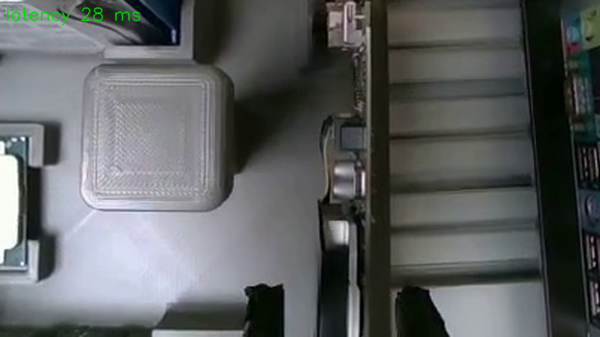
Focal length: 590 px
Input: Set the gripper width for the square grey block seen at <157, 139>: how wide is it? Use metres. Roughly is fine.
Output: ~0.03 m.
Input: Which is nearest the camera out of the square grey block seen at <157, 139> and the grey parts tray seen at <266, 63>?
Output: The square grey block.
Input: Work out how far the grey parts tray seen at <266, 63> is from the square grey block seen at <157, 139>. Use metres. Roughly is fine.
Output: ~0.15 m.
